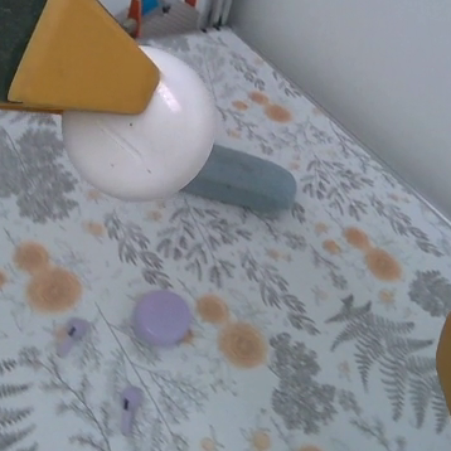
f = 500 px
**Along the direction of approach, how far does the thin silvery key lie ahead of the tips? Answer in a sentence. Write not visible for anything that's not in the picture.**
not visible

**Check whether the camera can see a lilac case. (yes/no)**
yes

